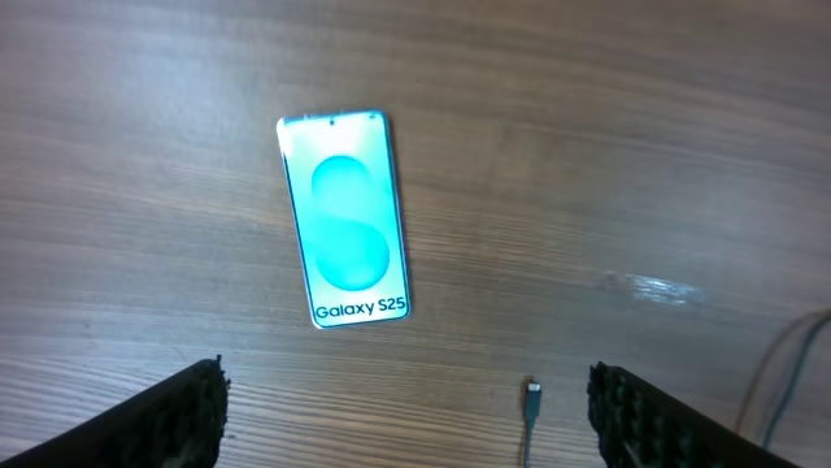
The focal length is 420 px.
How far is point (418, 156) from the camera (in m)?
0.287
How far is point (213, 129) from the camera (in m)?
0.273
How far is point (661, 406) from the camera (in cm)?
7.3
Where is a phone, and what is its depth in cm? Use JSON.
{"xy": [335, 144], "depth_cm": 27.2}
